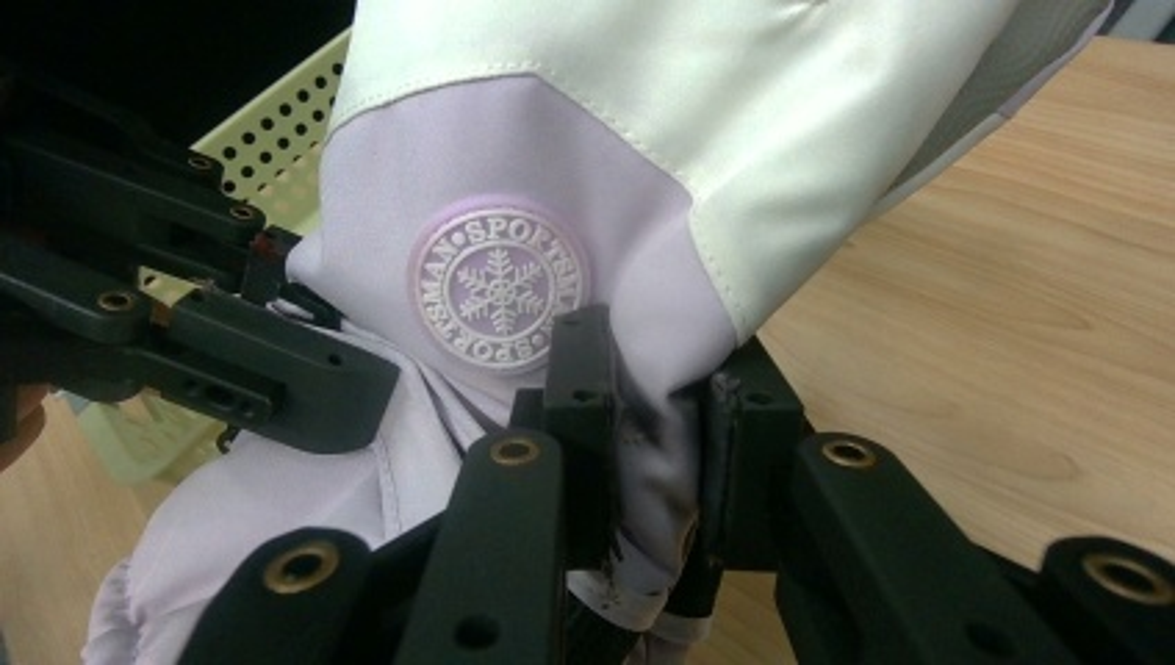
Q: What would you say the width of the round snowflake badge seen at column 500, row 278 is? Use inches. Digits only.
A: 0.9
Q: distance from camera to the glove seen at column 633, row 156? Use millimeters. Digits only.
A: 86
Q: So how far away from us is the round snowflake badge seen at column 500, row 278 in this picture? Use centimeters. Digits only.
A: 9.4
